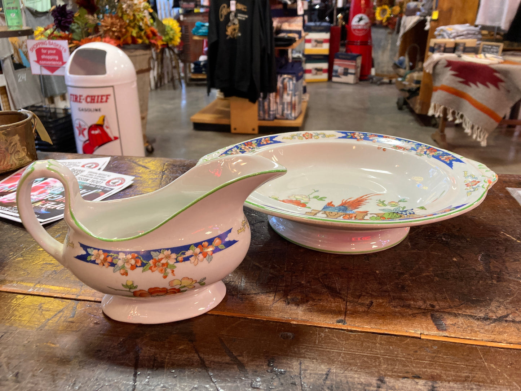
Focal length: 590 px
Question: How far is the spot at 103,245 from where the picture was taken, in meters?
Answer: The depth is 0.955 m.

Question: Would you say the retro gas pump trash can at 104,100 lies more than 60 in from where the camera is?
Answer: yes

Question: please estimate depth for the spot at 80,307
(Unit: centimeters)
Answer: Looks like 106.2 cm.

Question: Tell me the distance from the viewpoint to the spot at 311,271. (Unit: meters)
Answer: 1.161 m, roughly.

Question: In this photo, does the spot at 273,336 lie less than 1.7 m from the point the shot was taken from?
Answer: yes

